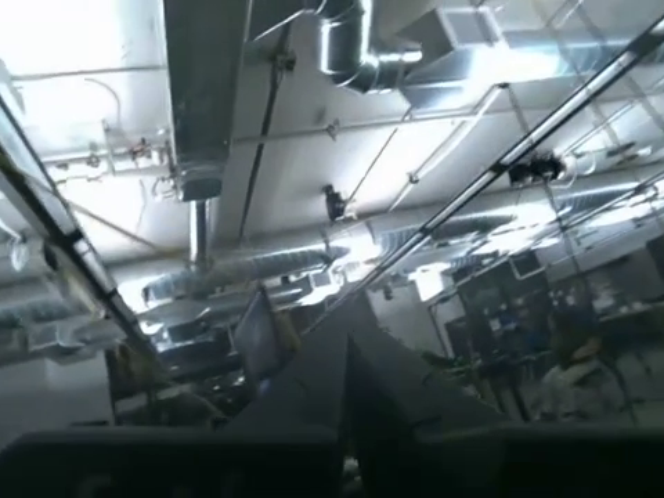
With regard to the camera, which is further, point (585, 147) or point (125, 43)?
point (585, 147)

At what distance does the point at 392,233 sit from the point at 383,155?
115.9 cm

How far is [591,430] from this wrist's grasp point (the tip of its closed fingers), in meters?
0.075

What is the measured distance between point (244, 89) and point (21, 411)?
14.336 feet

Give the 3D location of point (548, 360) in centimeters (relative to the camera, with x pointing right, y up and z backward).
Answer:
(197.6, -101.9, -418.5)

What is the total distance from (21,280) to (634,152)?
6.070 meters

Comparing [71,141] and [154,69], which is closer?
[154,69]

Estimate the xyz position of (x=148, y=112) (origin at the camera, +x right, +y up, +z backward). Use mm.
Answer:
(-1088, 808, -2595)

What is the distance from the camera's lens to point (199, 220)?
137.98 inches

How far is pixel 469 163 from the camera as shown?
432.8 centimetres

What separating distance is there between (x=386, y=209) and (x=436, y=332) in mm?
1385

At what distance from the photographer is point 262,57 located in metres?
2.489

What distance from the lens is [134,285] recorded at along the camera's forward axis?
4197 millimetres

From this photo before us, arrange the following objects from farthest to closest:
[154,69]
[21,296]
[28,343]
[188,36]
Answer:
1. [28,343]
2. [21,296]
3. [154,69]
4. [188,36]

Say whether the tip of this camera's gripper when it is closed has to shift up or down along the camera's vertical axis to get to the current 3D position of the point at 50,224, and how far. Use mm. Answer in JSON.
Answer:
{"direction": "up", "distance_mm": 136}

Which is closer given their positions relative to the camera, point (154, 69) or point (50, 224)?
point (50, 224)

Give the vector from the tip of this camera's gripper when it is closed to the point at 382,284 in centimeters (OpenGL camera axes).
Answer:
(55.2, -37.5, -495.0)

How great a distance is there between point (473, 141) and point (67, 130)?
3135 millimetres

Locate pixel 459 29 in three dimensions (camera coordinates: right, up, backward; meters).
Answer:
(0.671, 1.155, -2.393)

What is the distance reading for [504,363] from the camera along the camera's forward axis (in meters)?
4.354

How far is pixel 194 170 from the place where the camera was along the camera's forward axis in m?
2.677

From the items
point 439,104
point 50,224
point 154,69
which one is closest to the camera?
point 50,224

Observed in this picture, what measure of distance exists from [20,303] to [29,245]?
101.2 centimetres

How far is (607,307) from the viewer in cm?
407.2

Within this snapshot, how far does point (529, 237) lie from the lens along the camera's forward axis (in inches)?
184.49

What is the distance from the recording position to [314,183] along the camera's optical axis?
389.5 cm

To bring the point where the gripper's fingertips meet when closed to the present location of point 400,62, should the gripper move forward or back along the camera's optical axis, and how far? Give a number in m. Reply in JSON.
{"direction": "forward", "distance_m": 2.195}
